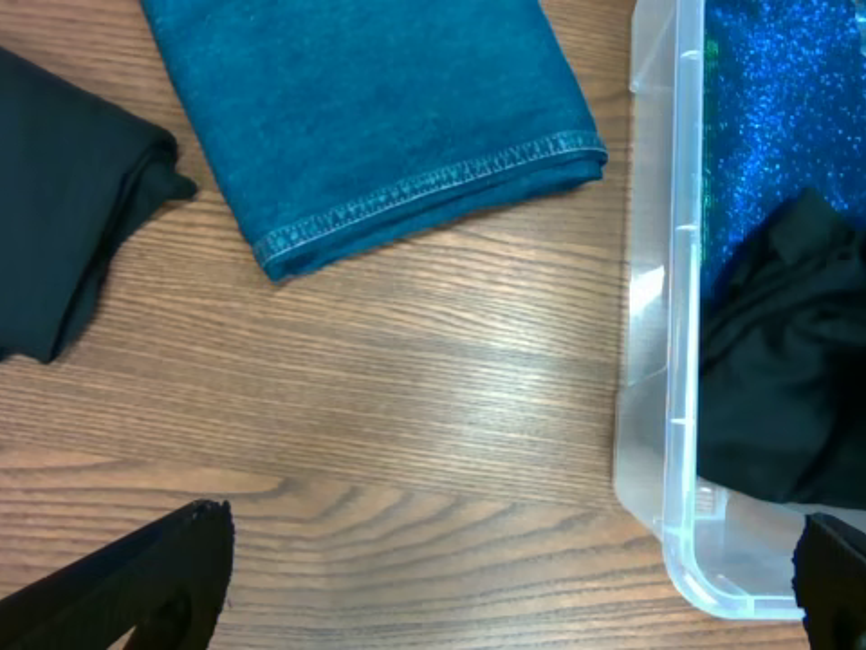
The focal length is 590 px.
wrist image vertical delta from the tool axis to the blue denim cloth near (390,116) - up: 3.5 cm
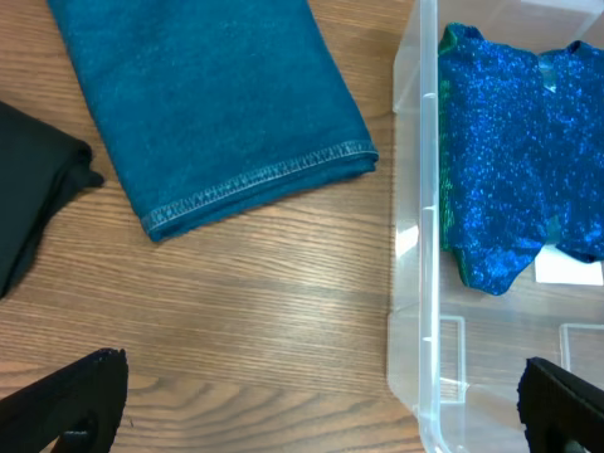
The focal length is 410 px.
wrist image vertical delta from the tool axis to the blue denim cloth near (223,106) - up: 1.3 cm
